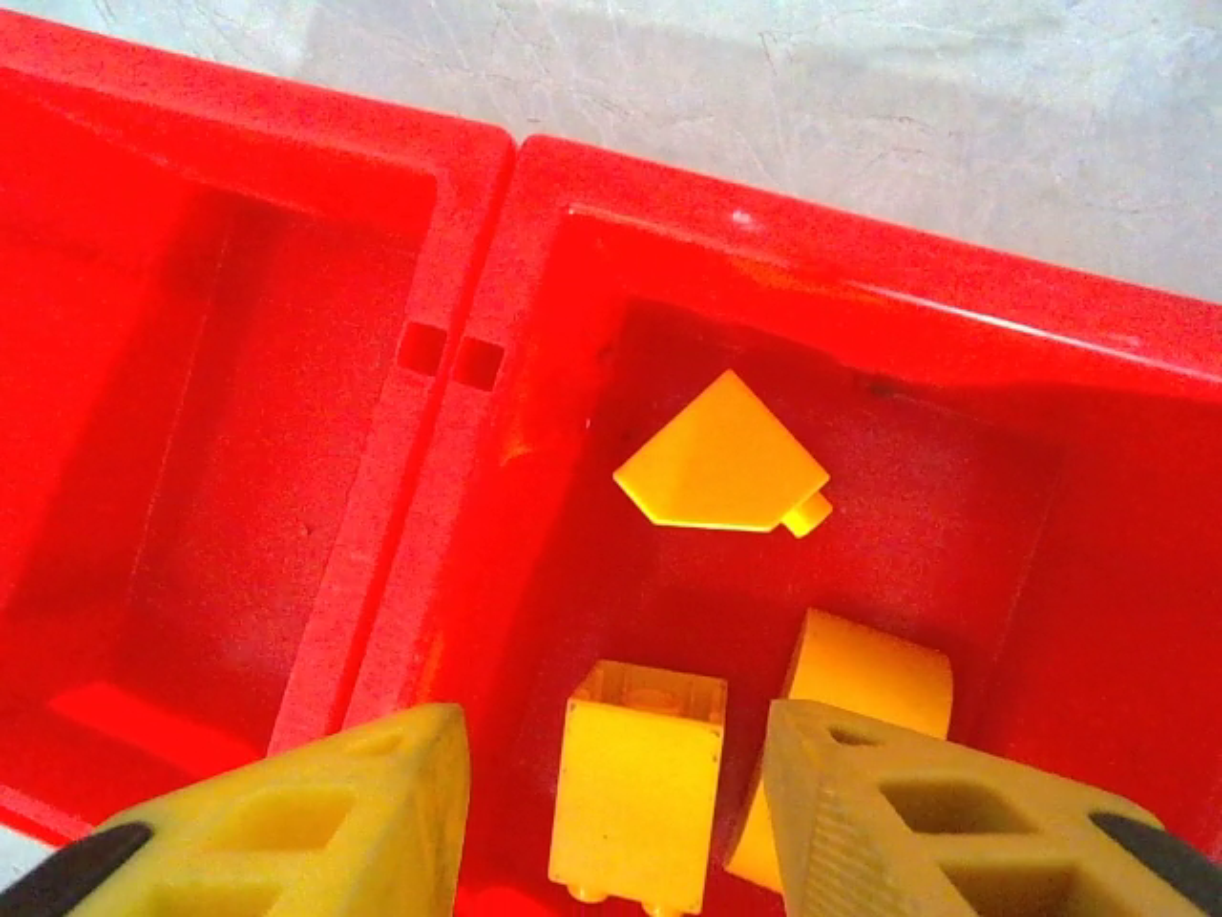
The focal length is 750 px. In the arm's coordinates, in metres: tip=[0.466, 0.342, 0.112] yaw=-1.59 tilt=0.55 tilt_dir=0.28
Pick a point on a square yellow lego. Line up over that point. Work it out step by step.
Square yellow lego: at (640, 784)
Going straight down, the gripper lands at: (677, 629)
Error right in the image: about -0.006 m
Error up in the image: about -0.025 m
Image right, in the arm's axes = (cos(yaw), sin(yaw)) = (cos(-1.59), sin(-1.59)) = (-0.019, -1.000)
Image up, in the arm's axes = (-sin(yaw), cos(yaw)) = (1.000, -0.019)
Move = error right * image right + error up * image up = -0.006 * (-0.019, -1.000) + (-0.025) * (1.000, -0.019) = (-0.025, 0.006) m
Target = tip + move = (0.466, 0.342) + (-0.025, 0.006) = (0.441, 0.348) m
Length of the move = sqrt((-0.025)^2 + 0.006^2) = 0.026 m
Lined up to begin with (within 0.02 m)? 0.026 >= 0.02, so no
